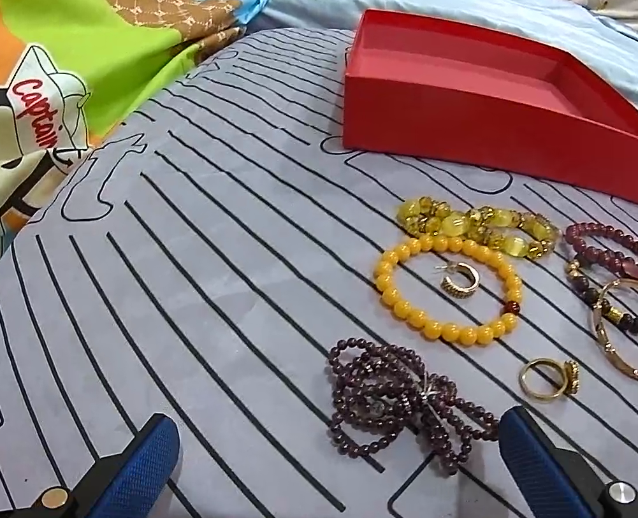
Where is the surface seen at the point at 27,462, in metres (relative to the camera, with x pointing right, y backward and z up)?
(-0.112, -0.103, -0.073)

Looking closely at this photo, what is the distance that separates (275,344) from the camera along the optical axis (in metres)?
0.145

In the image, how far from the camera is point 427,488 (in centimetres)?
10.7

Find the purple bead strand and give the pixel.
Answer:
(408, 404)

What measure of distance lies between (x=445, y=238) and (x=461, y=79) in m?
0.246

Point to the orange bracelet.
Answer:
(459, 283)

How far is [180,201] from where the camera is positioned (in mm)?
200

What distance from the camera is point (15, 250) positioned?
0.177 meters

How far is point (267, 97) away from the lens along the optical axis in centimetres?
29.0

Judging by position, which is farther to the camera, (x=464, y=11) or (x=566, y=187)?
(x=464, y=11)

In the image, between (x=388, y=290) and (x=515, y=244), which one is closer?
(x=388, y=290)

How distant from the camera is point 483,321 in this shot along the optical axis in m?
0.152

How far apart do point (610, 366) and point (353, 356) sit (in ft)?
0.383

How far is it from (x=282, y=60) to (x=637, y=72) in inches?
23.98

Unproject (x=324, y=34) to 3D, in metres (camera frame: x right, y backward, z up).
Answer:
(0.004, -0.434, 0.283)

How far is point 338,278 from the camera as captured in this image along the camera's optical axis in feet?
0.546

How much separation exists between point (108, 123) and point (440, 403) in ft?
1.218

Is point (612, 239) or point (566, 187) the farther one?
point (566, 187)

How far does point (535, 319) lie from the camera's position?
152mm
